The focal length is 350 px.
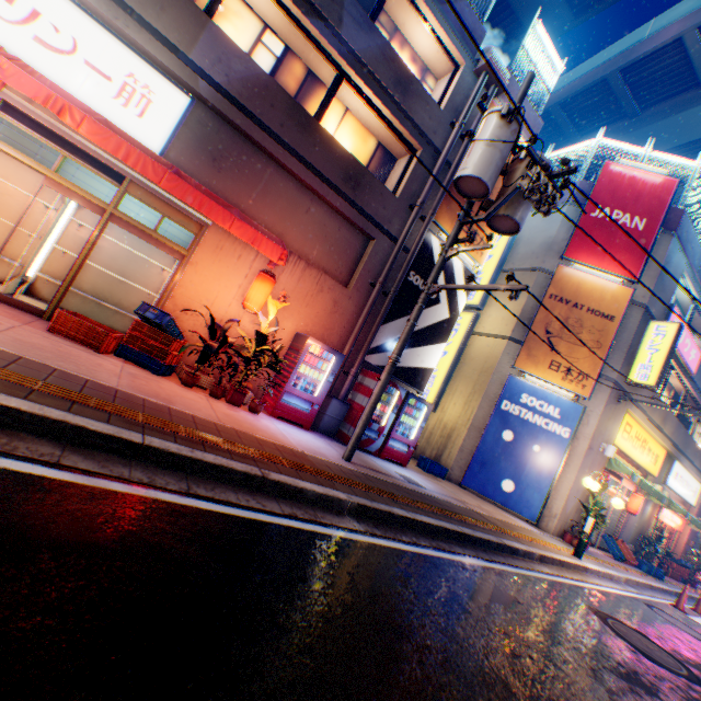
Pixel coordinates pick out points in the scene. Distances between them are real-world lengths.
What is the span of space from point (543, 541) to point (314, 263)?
9.77 meters

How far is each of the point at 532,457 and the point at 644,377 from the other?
489 centimetres

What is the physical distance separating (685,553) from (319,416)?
24.7m

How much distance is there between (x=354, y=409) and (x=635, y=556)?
666 inches

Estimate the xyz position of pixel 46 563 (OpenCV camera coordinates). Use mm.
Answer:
(-1675, 1174, 1932)

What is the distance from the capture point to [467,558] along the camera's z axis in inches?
222

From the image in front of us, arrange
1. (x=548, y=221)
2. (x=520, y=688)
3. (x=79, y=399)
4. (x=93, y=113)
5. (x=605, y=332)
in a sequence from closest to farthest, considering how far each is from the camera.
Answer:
(x=520, y=688) < (x=79, y=399) < (x=93, y=113) < (x=605, y=332) < (x=548, y=221)

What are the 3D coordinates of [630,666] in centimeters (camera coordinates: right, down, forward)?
(362, 409, 454)

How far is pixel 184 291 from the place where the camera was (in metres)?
7.56

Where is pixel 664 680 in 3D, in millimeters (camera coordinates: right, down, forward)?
(4141, 4358, 4625)

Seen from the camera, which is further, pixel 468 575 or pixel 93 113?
pixel 93 113

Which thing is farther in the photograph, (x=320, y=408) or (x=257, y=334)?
(x=320, y=408)

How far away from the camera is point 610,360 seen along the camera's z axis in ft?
41.0

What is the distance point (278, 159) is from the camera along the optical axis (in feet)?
26.6

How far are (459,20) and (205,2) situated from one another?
621 centimetres

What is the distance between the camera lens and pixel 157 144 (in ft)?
23.3

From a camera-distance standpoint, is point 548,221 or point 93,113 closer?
point 93,113

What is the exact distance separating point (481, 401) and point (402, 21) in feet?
39.8

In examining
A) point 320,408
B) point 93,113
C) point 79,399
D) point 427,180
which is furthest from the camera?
point 427,180

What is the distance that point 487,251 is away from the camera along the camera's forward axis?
11734mm

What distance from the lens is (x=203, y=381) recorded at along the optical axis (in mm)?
7340

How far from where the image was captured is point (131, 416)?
3.96 metres

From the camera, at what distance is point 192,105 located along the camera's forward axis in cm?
729
